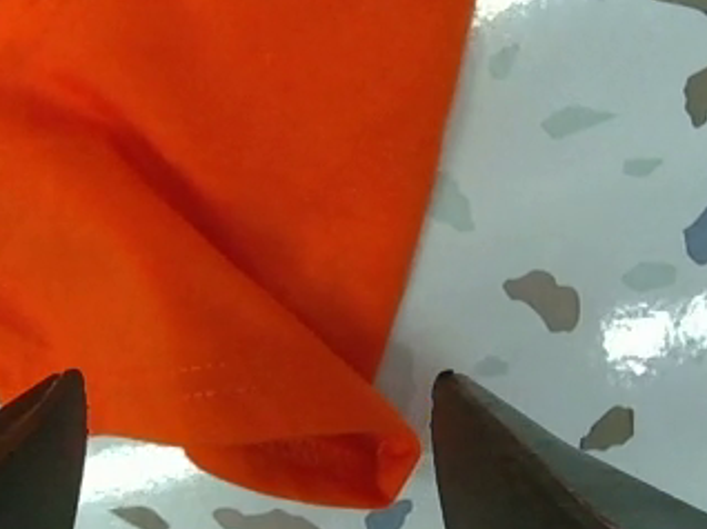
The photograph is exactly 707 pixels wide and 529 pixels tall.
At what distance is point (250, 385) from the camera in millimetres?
212

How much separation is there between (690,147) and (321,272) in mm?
91

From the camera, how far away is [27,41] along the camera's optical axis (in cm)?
23.0

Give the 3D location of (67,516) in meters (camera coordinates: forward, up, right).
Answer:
(0.129, -0.039, -0.044)

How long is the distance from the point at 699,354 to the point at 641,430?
23 millimetres

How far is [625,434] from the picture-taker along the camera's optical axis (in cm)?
22.1

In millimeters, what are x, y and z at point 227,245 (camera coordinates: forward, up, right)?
(227, 5, -33)

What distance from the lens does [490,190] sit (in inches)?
8.60

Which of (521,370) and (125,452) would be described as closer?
(521,370)

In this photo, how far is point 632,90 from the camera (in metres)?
0.209

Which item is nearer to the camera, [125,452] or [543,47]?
[543,47]

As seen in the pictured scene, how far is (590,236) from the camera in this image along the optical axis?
216mm

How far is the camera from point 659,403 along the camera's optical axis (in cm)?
21.8

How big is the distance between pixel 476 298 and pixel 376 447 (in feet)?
0.147

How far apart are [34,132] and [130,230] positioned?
42mm

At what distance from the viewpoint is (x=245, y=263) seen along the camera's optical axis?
0.228 meters

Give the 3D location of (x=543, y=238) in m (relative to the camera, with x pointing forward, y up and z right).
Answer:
(0.218, 0.006, 0.045)

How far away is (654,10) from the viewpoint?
206mm

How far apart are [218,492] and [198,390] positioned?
1.72 inches

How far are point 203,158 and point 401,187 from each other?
0.051m

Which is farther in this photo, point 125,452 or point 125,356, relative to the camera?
point 125,452
